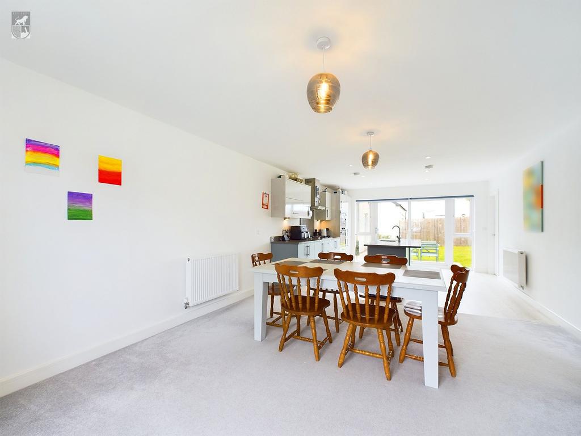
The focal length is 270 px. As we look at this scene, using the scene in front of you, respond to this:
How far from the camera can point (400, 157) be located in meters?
4.71

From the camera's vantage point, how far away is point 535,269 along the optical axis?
161 inches

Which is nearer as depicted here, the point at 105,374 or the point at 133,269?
the point at 105,374

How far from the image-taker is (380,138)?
3.69m

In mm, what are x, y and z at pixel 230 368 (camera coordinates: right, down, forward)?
(-526, 1307, 2334)

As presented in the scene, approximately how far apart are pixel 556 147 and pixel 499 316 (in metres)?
2.37

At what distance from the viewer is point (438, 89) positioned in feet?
7.77

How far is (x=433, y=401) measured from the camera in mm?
1896

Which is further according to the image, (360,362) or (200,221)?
(200,221)

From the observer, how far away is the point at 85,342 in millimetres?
2465

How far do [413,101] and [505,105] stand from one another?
3.10ft

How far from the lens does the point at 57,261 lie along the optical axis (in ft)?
7.50

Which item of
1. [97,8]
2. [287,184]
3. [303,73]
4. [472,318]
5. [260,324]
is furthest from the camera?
[287,184]

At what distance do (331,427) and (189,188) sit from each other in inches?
119

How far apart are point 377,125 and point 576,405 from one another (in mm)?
2932

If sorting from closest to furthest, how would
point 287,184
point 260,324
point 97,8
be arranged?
point 97,8
point 260,324
point 287,184

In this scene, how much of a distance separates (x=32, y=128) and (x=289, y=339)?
9.73 feet

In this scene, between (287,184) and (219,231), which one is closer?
(219,231)

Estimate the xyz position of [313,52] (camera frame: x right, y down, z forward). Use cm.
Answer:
(16, -115, 186)

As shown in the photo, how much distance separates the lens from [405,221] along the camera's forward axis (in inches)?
328

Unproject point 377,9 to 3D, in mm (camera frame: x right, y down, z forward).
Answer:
(482, -1151, 1483)

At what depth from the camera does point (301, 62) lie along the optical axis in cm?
198

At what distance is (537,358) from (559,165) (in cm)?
243
